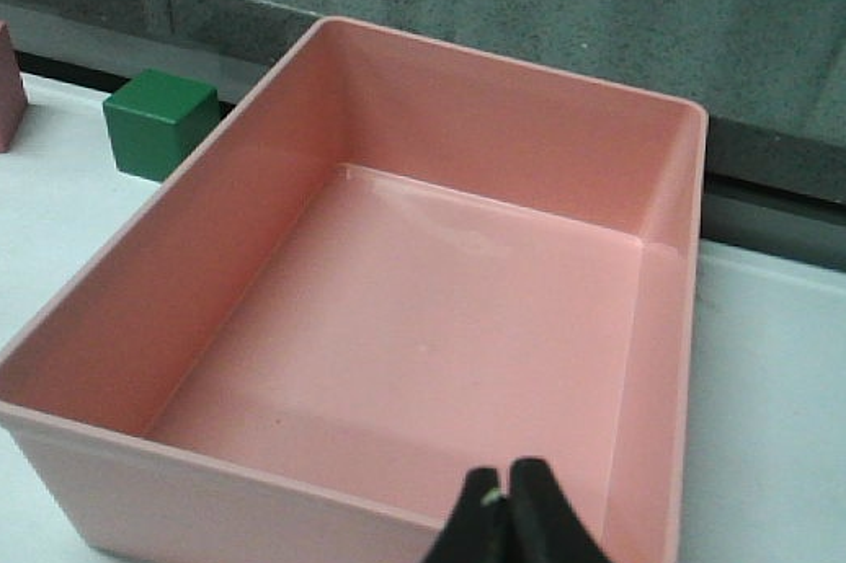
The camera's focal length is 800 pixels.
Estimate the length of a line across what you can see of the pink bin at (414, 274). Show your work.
Real size ~ 23.8 cm
Edge pixels: (97, 257), (684, 398)
Apparent size = sqrt((684 - 97)**2 + (398 - 257)**2) = 604 px
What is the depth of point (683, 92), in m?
0.508
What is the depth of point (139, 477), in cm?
27.9
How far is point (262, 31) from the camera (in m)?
0.518
